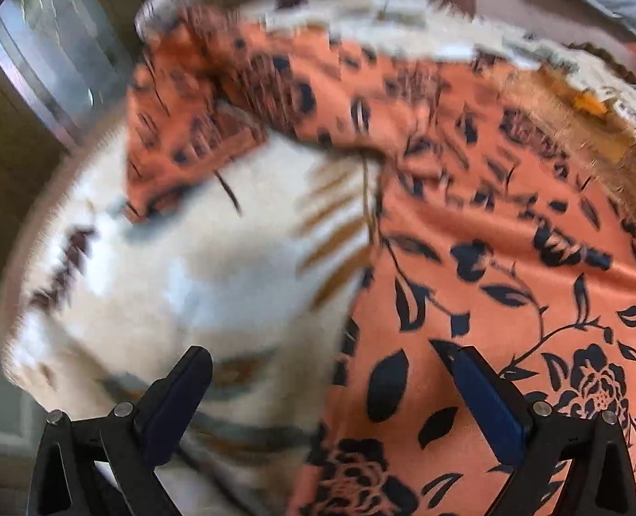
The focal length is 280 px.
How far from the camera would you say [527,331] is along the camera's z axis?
4.33 inches

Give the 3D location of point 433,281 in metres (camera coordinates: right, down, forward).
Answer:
(0.058, 0.012, 0.133)

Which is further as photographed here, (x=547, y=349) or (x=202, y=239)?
(x=202, y=239)

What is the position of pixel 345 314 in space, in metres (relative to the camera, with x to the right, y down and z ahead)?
(0.013, 0.027, 0.133)

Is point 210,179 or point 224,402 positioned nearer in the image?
point 224,402

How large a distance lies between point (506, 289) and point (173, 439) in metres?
0.160

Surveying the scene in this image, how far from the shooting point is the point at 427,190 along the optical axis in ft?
0.530

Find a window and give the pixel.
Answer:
[41, 56]

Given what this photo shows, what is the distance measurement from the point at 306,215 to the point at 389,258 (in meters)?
0.054

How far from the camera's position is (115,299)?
165 mm

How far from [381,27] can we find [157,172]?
1.164 ft

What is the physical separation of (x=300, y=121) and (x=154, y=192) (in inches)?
4.50

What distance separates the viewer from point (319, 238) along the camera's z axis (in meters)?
0.155

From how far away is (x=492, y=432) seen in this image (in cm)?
6.4

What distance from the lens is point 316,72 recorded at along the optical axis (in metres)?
0.167

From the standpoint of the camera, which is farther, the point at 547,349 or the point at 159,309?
the point at 159,309

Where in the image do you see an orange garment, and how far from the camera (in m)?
[493,226], 0.142 m

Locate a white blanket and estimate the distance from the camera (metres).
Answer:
(193, 272), 0.160 metres

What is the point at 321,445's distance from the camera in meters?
0.108

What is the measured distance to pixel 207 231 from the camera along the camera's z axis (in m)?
0.171
